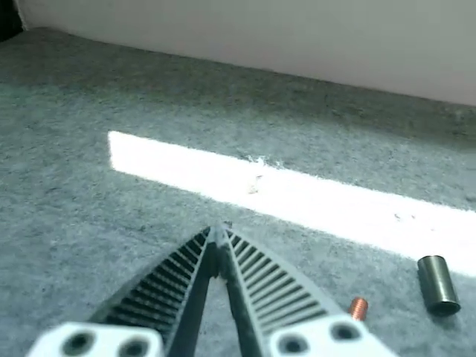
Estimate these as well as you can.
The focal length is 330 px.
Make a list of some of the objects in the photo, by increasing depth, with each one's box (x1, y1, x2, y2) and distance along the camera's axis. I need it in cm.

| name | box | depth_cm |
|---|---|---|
| metal cylinder | [417, 255, 460, 316] | 20.6 |
| copper threaded bolt | [349, 297, 368, 321] | 20.7 |

